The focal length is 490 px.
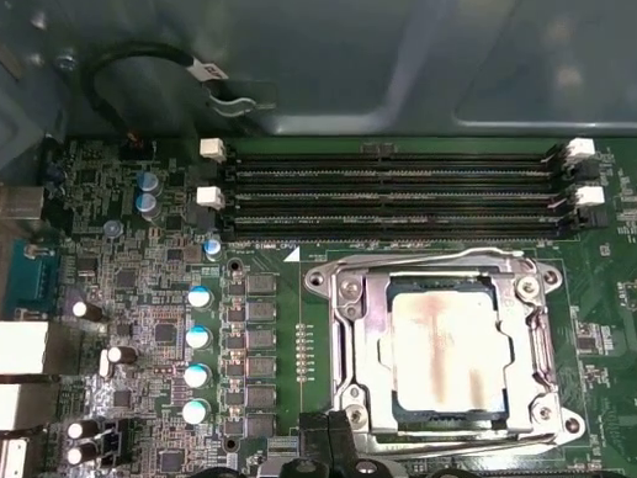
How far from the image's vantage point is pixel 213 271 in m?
0.192

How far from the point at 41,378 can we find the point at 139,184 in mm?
80

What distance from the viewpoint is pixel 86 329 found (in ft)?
0.597

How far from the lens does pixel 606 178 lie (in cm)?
21.4

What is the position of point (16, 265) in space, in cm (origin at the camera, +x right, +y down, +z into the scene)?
(-11.3, 1.0, 17.6)

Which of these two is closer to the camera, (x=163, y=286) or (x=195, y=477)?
(x=195, y=477)

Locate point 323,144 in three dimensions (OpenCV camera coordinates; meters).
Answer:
(0.002, -0.040, 0.208)

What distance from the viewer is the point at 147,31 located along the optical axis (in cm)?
14.9

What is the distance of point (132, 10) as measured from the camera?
0.461ft

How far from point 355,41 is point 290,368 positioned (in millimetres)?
118

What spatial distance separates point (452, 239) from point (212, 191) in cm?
9.7

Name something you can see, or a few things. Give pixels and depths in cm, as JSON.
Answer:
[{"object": "metal-framed socket", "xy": [355, 349], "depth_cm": 18.2}, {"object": "cpu", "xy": [447, 354], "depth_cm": 18.1}]

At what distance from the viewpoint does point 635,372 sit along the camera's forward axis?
0.192 m

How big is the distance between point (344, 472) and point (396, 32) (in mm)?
128

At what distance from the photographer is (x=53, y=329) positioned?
16.0 cm

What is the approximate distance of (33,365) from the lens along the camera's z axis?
151 mm

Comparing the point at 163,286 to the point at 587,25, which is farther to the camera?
the point at 163,286

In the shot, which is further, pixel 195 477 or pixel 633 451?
pixel 633 451
